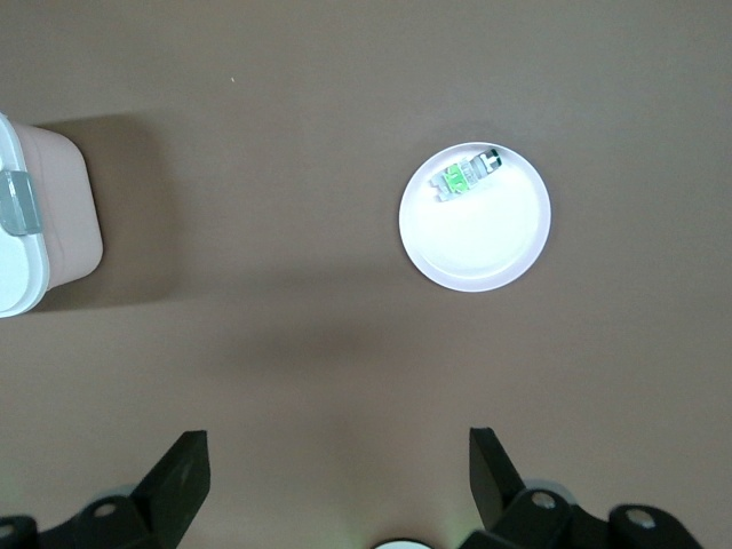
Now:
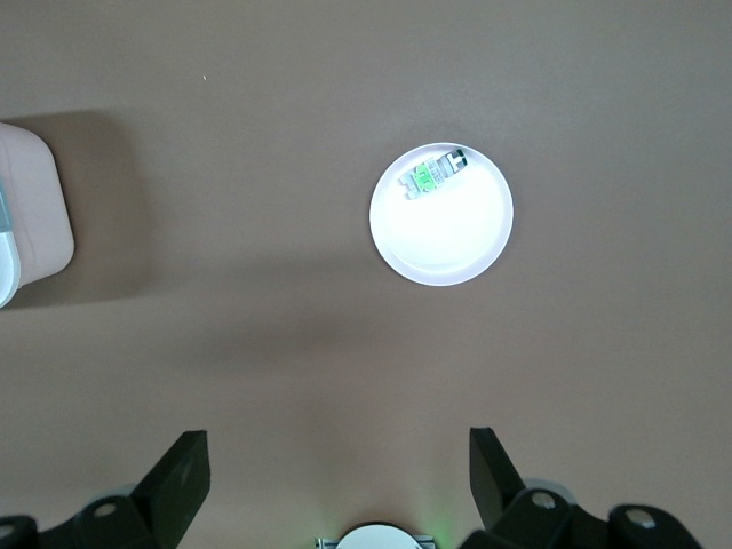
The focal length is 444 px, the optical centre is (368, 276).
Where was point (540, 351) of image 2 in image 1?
[579, 362]
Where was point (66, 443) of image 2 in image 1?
[92, 447]
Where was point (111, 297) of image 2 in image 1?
[138, 301]
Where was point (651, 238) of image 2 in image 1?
[701, 242]
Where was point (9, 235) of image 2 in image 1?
[40, 236]
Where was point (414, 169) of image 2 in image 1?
[446, 170]
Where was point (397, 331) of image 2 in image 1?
[427, 338]
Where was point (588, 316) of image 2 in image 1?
[631, 325]
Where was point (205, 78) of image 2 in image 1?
[233, 80]
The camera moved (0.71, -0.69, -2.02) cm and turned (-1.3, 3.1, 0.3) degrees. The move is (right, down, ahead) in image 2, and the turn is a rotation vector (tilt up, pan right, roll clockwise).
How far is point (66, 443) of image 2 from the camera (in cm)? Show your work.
In image 1: (92, 447)
Lens distortion: small
Without the rotation = (92, 447) rotated by (1.3, -3.1, -0.3) degrees = (61, 443)
Disparity in x = 61 - 66 = -5 px, too small to triangulate
Estimated depth: about 68.9 cm
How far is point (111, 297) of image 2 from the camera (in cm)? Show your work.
In image 1: (138, 301)
Lens distortion: small
Without the rotation = (138, 301) rotated by (1.3, -3.1, -0.3) degrees = (107, 293)
Disparity in x = 107 - 111 = -4 px, too small to triangulate
Estimated depth: about 63.5 cm
